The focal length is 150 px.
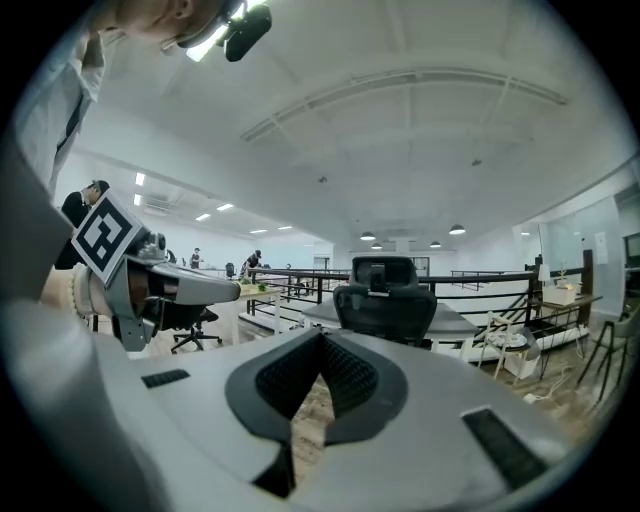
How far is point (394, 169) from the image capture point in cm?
311.2

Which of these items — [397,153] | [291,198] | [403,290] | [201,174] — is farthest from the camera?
[291,198]

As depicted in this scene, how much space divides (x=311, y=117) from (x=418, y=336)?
3.091 metres

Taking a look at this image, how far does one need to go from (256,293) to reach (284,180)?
260.9 cm

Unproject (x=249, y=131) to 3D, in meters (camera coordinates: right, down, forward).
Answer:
(-1.240, -2.095, 2.025)

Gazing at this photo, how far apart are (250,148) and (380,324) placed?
3309 millimetres

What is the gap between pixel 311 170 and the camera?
3341 mm

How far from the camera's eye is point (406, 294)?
595 mm

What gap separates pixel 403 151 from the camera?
2.566 metres

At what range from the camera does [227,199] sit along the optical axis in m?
2.356

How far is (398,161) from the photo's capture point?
112.33 inches

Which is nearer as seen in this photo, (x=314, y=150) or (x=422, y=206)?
(x=314, y=150)

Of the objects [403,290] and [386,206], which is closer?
[403,290]

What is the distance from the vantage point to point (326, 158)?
117.27 inches

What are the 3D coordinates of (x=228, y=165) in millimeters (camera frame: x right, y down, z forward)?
(-1633, -1539, 2176)

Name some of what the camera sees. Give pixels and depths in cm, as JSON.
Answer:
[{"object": "chair", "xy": [386, 299], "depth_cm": 63.9}]

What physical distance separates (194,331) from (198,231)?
529.7 cm

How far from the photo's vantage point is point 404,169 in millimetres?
3049
